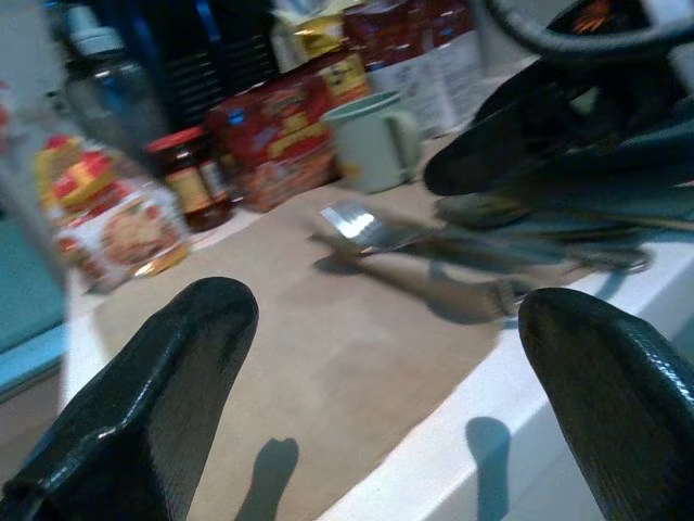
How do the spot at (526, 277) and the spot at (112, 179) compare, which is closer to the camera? spot at (526, 277)
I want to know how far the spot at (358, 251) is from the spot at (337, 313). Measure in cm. 5.4
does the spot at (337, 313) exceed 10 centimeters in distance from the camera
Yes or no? Yes.
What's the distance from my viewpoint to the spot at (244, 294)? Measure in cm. 9.2
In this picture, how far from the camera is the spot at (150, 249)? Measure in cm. 40.3
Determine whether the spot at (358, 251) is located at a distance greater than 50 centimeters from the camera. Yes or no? No.
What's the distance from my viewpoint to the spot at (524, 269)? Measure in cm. 23.1
